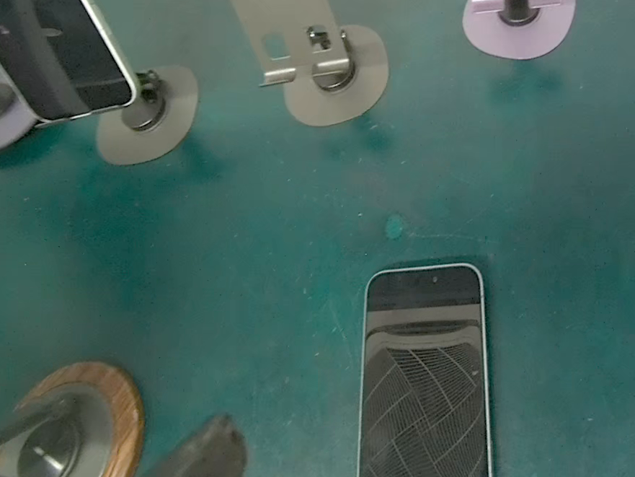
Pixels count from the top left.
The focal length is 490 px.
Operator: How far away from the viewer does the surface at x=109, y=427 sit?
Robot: 35.0 cm
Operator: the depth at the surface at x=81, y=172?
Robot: 44.2 cm
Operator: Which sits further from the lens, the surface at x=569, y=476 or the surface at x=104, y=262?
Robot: the surface at x=104, y=262
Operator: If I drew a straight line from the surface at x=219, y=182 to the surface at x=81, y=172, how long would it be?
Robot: 11.8 cm
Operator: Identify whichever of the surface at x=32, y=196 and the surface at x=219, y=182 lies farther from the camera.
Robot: the surface at x=32, y=196
